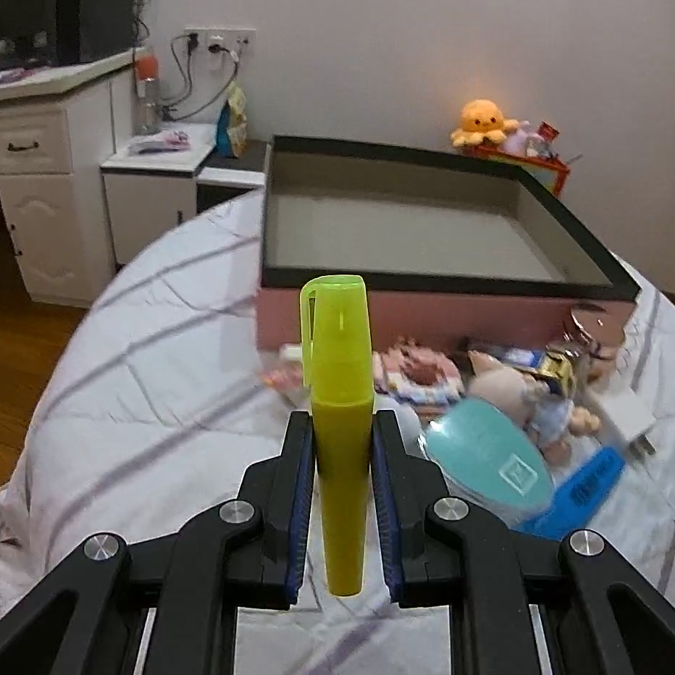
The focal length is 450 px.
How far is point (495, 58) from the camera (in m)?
1.216
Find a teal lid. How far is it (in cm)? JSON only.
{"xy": [478, 446], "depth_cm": 19.1}
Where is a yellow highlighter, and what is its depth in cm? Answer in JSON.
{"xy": [333, 302], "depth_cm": 10.7}
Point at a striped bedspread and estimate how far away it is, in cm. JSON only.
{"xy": [152, 416], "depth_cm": 21.4}
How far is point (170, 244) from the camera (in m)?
0.343
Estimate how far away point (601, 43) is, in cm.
112.2
